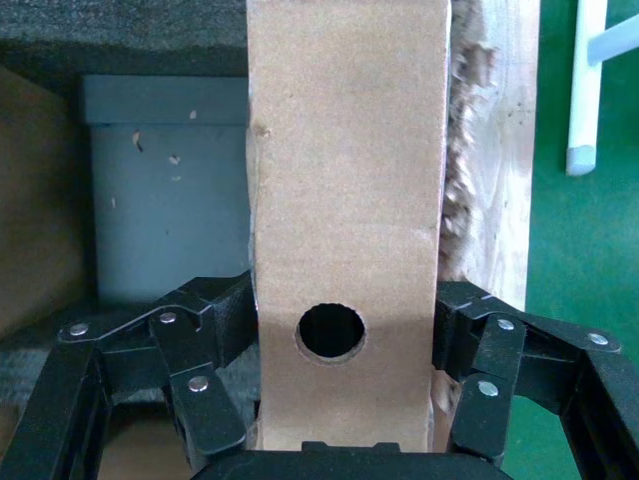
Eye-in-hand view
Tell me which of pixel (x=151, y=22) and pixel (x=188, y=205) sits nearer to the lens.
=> pixel (x=151, y=22)
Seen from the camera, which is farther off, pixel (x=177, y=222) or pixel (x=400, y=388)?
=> pixel (x=177, y=222)
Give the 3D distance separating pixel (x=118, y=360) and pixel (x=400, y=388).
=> approx. 0.076 m
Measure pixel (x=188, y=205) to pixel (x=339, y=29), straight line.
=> approx. 0.307 m
